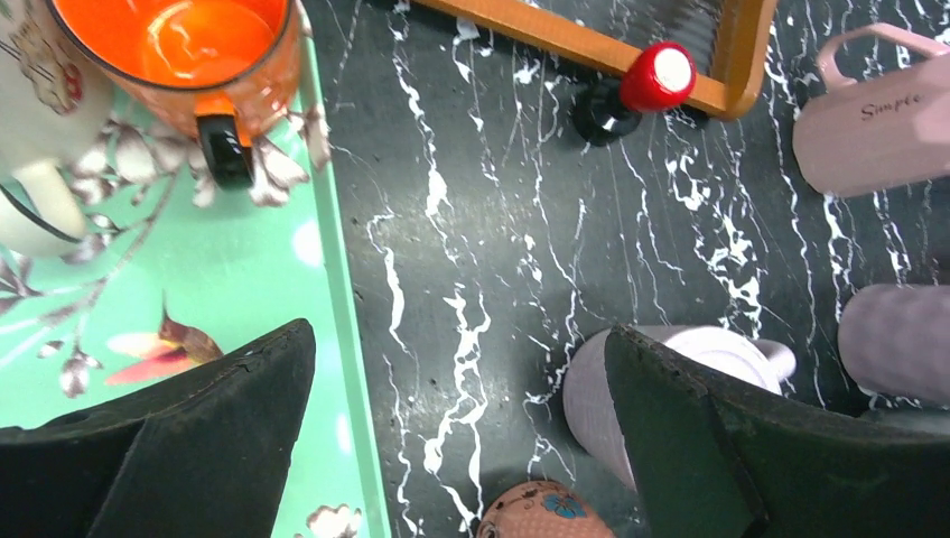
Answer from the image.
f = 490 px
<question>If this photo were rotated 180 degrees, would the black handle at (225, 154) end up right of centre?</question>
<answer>yes</answer>
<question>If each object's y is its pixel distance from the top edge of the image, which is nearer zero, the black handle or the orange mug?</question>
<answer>the orange mug</answer>
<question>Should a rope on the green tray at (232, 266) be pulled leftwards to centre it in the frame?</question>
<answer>no</answer>
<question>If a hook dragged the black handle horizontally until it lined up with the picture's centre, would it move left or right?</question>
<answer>right</answer>
